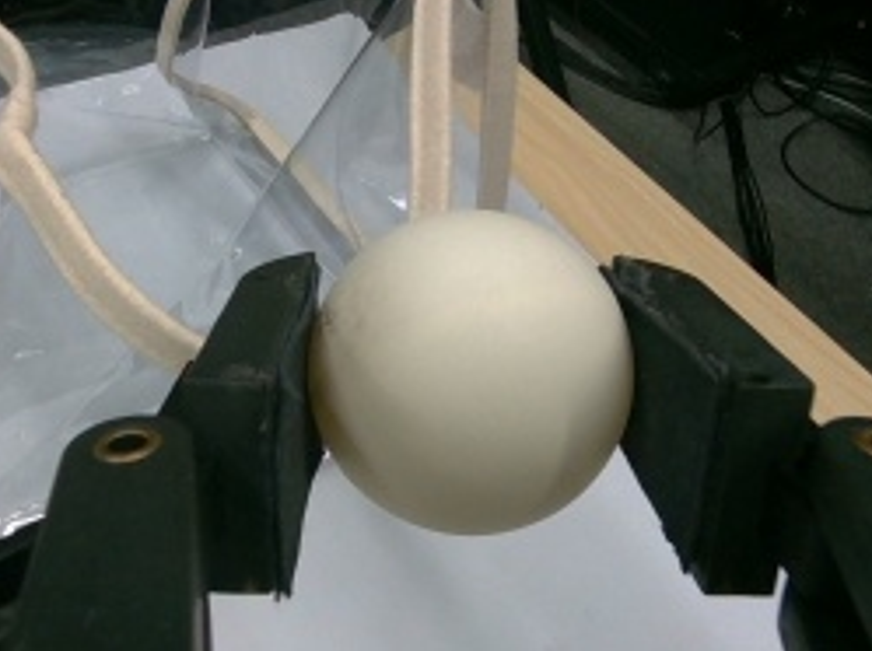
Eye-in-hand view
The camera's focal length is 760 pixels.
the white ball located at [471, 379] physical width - 3.7 centimetres
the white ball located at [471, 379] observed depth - 8.2 centimetres
